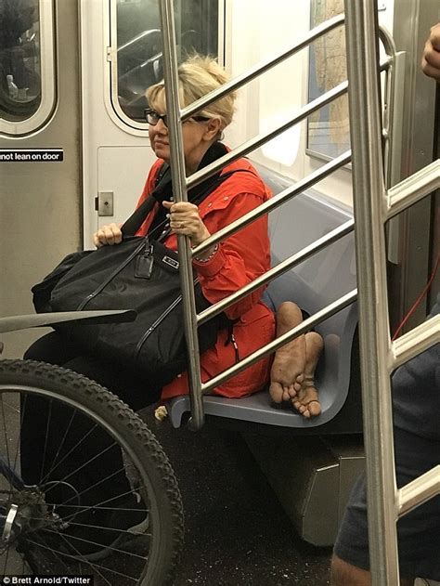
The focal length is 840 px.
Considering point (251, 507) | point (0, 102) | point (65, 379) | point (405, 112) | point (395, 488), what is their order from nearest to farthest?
point (395, 488) < point (65, 379) < point (405, 112) < point (251, 507) < point (0, 102)

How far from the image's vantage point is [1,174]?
3859 mm

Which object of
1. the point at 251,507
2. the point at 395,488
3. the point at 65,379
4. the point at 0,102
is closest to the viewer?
the point at 395,488

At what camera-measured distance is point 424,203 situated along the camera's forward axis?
7.88 ft

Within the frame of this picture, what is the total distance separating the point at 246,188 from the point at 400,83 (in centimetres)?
53

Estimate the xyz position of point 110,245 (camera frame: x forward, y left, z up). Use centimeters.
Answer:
(244, 32, 14)

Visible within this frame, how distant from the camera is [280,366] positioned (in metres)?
2.48

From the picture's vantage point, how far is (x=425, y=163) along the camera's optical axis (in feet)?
7.78

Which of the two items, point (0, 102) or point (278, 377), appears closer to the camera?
point (278, 377)

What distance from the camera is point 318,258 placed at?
277cm

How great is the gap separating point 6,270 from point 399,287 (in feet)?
7.03

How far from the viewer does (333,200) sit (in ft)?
9.90

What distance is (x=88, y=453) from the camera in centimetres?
241

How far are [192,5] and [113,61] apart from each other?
1.52 feet

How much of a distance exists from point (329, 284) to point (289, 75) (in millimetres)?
1389

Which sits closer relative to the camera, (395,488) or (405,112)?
(395,488)

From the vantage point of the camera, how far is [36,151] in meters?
3.86

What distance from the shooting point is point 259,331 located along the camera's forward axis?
2.49 m

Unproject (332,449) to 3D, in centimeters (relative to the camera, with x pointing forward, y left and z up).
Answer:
(257, -35, -48)

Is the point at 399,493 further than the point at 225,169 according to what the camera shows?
No

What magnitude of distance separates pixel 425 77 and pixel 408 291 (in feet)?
2.01

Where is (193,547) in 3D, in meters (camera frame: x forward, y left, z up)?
(2.66, 0.08, -0.81)

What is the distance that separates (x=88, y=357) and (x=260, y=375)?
0.51 m
